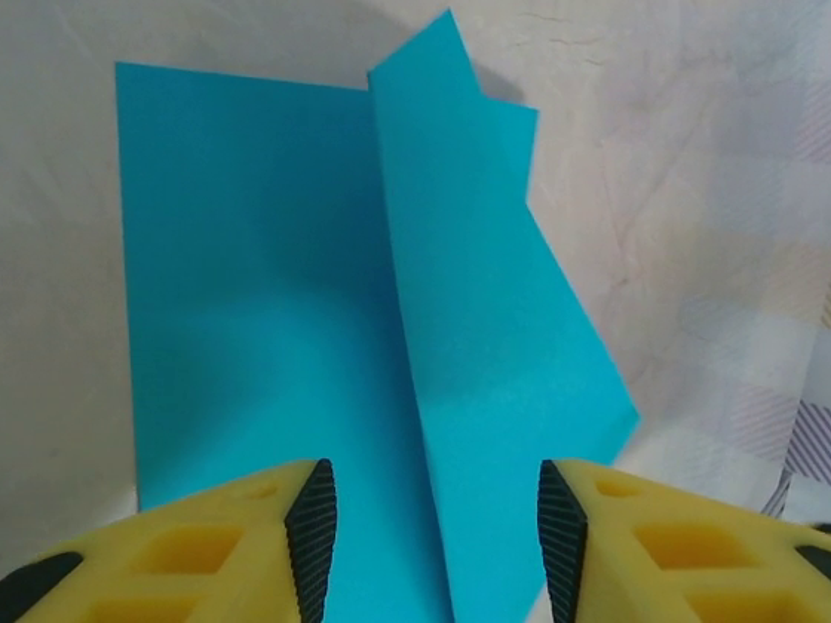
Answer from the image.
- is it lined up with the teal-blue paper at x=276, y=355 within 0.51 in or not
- Nope
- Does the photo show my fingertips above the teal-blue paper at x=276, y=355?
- Nope.
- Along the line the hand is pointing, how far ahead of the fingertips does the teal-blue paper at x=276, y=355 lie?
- The axial distance from the jaws to the teal-blue paper at x=276, y=355 is 0.8 in.
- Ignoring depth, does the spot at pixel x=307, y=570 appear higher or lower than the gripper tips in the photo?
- In the photo, the spot at pixel x=307, y=570 appears lower than the gripper tips.
